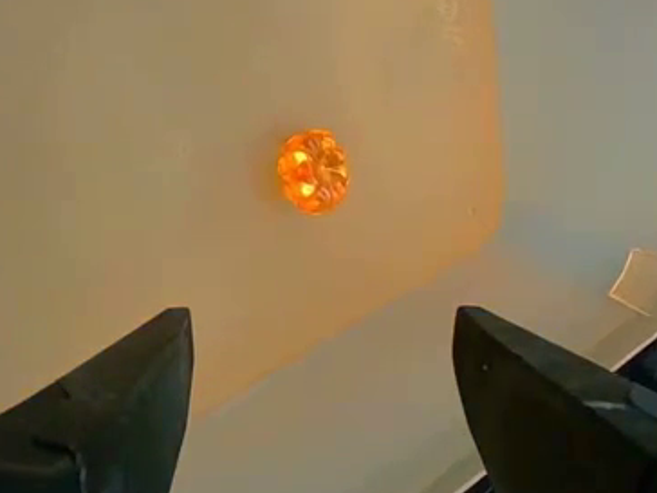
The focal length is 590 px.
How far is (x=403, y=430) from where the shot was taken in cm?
17.7

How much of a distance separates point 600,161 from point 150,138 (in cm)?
14.1

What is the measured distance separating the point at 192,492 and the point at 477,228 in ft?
0.445

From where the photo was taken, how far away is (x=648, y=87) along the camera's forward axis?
0.174 metres

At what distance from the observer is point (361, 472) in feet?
0.552

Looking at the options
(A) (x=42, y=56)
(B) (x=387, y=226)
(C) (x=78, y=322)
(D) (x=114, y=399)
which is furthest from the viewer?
(B) (x=387, y=226)

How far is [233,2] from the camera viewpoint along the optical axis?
14.7 cm

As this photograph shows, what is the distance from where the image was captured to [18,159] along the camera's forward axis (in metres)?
0.131

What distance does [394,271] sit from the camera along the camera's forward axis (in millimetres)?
210

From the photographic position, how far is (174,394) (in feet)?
0.273

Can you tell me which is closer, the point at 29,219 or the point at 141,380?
the point at 141,380

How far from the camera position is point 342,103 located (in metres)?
0.175

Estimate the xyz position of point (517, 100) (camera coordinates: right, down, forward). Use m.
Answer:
(0.064, -0.050, 0.207)

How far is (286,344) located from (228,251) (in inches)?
1.64

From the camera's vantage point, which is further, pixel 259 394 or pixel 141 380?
pixel 259 394

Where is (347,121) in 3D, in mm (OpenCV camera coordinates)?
(5, -38, 178)

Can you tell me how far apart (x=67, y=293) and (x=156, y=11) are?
7.5 cm

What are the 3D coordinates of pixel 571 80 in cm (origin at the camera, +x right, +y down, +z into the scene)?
(7.5, -5.2, 18.9)

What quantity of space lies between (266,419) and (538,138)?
0.433ft

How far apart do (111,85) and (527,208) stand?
157 mm

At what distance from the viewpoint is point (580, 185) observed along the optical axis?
206 millimetres

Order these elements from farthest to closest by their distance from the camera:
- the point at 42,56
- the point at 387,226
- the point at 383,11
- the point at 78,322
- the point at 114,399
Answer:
the point at 387,226
the point at 383,11
the point at 78,322
the point at 42,56
the point at 114,399

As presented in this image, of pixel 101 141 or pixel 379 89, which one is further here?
pixel 379 89
